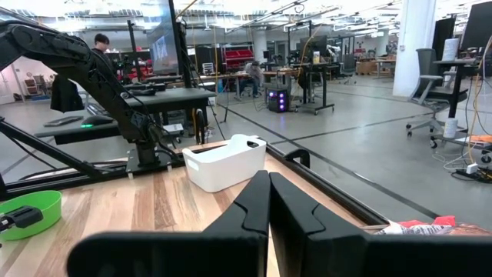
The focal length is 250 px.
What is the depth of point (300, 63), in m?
4.792
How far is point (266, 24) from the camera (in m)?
5.361
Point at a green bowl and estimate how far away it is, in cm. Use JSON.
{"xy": [44, 200], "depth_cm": 54.2}
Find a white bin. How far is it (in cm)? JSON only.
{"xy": [219, 168], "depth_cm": 57.2}
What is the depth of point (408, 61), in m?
5.061
